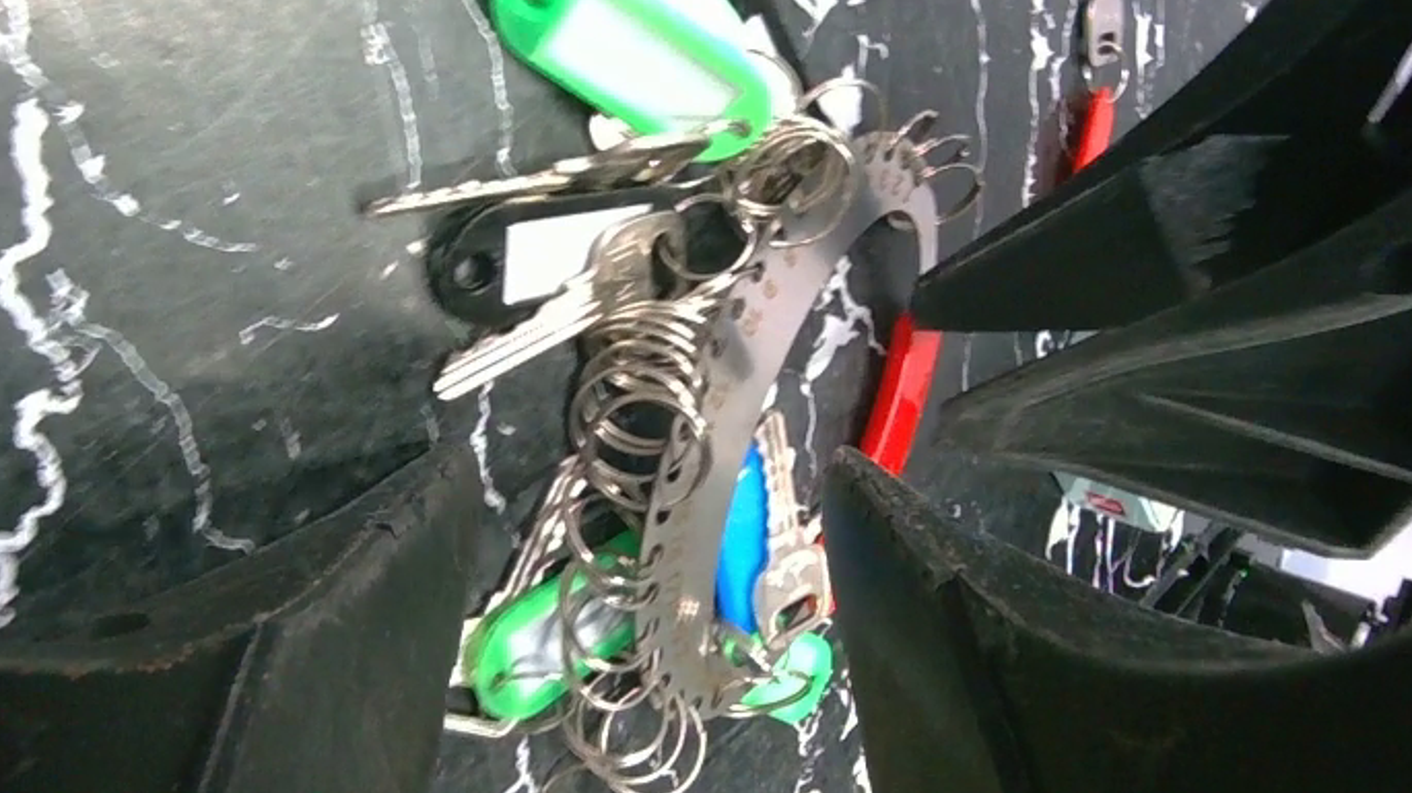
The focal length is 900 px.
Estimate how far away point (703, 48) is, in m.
0.141
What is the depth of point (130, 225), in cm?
11.2
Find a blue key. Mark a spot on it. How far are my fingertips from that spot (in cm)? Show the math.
Where the fingertips would meet: pixel (645, 460), depth ~ 14.9 cm
Blue key: pixel (745, 522), depth ~ 19.1 cm
Forward = object depth - fingertip depth = 19.1 - 14.9 = 4.2 cm
Right of the fingertips ~ 2.1 cm
Down from the fingertips ~ 1.8 cm
Straight-line distance = sqrt(forward**2 + right**2 + down**2) = sqrt(4.2**2 + 2.1**2 + 1.8**2) = 5.0 cm
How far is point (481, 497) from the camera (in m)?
0.152
